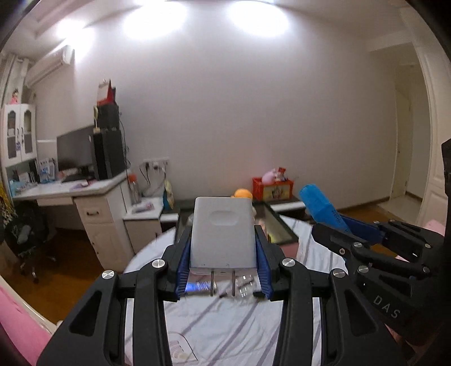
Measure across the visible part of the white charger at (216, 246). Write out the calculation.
True span ≈ 3.7 cm
Opposite edges: (190, 246), (255, 246)
Span in the image = 255 − 190 = 65 px
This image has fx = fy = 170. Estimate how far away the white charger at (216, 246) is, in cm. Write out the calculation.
Depth = focal length × true span / span in the image = 170 × 3.7 / 65 = 9.7 cm
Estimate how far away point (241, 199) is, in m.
0.113
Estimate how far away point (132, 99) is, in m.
1.229
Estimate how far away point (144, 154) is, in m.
1.382
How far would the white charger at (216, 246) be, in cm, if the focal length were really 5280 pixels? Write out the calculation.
Depth = focal length × true span / span in the image = 5280 × 3.7 / 65 = 300.6 cm
